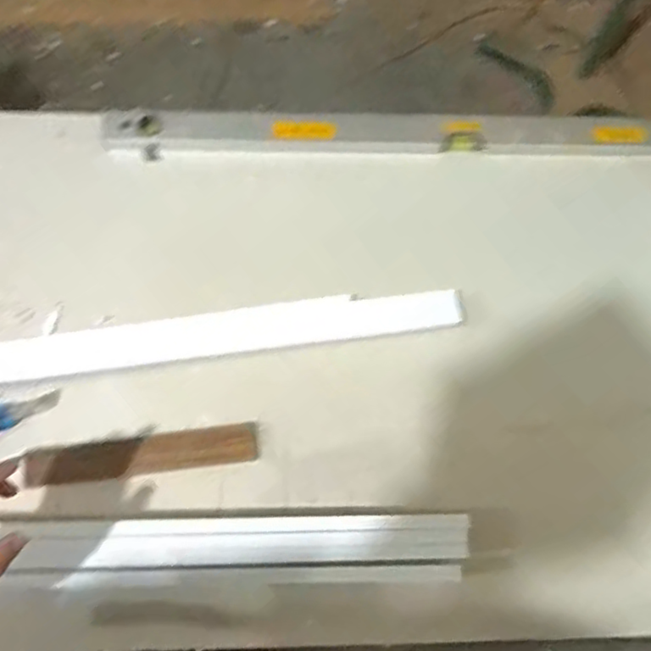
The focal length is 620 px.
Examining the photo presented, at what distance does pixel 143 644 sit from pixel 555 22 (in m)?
1.985

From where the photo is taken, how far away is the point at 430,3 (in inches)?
77.95

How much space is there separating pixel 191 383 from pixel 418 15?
166.2 cm

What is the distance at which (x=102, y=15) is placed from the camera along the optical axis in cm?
192.3

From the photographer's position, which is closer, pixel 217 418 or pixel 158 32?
pixel 217 418

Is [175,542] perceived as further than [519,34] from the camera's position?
No

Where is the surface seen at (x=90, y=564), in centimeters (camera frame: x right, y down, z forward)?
(-24.9, 25.4, 66.0)

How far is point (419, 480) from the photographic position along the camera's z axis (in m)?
0.756

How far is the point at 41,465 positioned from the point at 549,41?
1867mm

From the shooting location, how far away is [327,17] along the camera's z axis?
1.937 meters

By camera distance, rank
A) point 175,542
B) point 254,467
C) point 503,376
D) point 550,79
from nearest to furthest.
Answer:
point 175,542
point 254,467
point 503,376
point 550,79

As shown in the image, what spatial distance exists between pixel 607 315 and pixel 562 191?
0.180 metres

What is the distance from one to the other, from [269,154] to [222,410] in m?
0.359

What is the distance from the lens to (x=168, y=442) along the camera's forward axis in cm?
75.3

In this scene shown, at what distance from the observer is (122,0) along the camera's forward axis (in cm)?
194.2

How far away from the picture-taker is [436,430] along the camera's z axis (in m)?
0.775

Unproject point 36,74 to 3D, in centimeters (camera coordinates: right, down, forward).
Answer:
(-83.4, -72.6, 184.8)

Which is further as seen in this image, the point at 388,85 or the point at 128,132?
the point at 388,85

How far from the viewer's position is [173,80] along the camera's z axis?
6.235ft

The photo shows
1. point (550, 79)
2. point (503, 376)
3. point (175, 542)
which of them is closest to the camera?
point (175, 542)

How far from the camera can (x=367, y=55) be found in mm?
1925

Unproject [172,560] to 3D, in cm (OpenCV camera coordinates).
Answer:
(-16.6, 25.5, 67.2)

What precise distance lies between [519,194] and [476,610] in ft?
1.787
